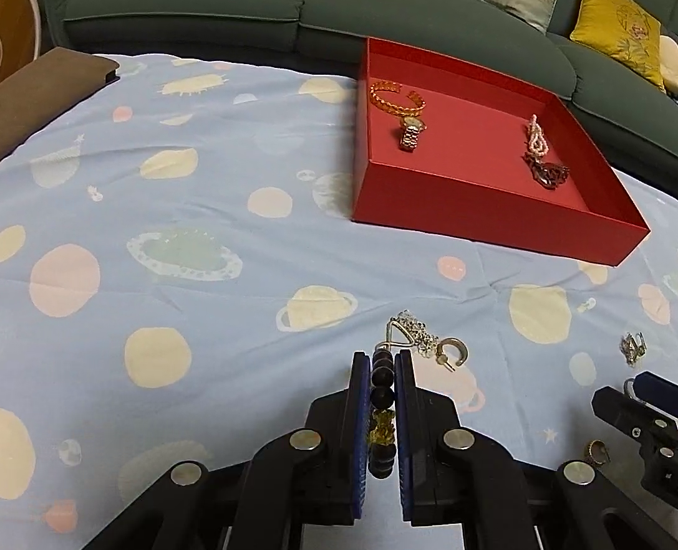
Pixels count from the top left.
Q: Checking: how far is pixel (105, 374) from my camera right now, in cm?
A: approximately 16.4 centimeters
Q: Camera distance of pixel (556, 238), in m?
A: approximately 0.254 meters
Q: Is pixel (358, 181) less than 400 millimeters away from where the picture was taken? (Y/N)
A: Y
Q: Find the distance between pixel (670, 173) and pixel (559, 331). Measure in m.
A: approximately 1.137 meters
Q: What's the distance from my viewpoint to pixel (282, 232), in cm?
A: approximately 23.9 centimeters
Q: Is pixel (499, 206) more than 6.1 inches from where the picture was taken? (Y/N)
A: Y
